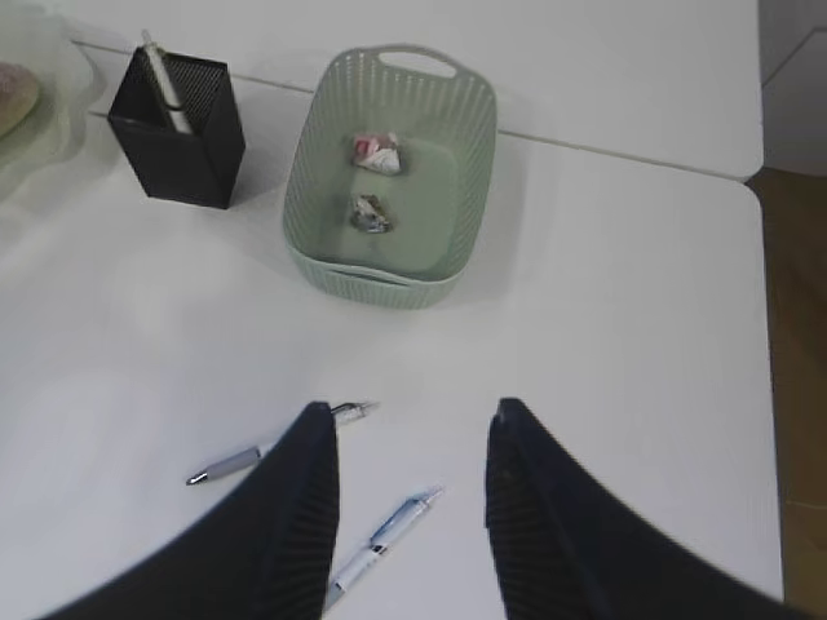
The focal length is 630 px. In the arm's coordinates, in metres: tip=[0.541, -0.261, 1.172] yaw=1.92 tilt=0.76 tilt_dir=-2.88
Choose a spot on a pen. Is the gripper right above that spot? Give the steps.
Pen: pixel (349, 412)
Going straight down, the gripper lands at: (360, 482)
Gap right in the image: about -0.010 m
Gap up in the image: about 0.052 m
Image right, in the arm's axes = (cos(yaw), sin(yaw)) = (cos(1.92), sin(1.92)) = (-0.342, 0.940)
Image up, in the arm's axes = (-sin(yaw), cos(yaw)) = (-0.940, -0.342)
Move = gap right * image right + gap up * image up = -0.010 * (-0.342, 0.940) + 0.052 * (-0.940, -0.342) = (-0.045, -0.027) m
Goal = tip + move = (0.541, -0.261) + (-0.045, -0.027) = (0.496, -0.288) m
Length of the move = sqrt((-0.045)^2 + (-0.027)^2) = 0.052 m
Lined up (within 0.02 m)? 0.052 >= 0.02, so no
